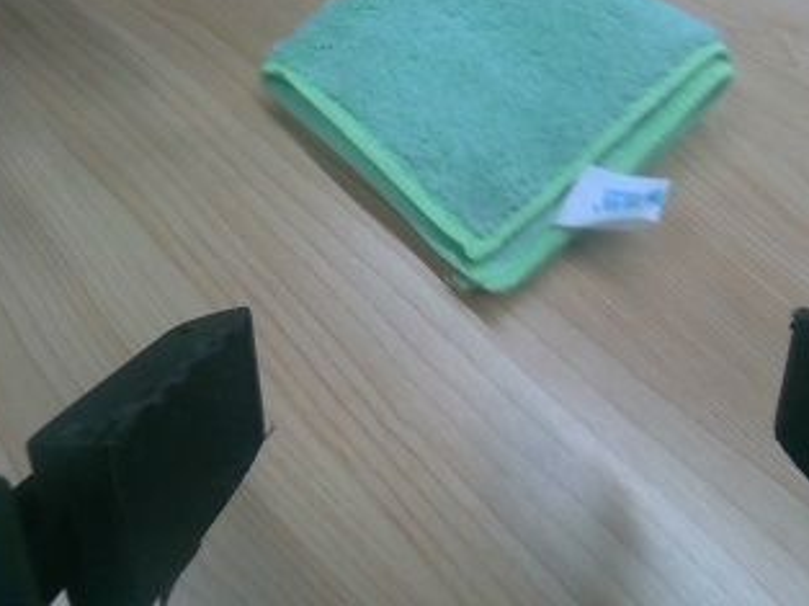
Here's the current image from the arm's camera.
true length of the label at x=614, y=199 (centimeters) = 2.8
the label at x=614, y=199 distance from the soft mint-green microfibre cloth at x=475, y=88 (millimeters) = 62
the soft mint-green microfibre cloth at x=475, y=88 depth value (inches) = 7.4
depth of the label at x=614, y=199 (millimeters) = 168
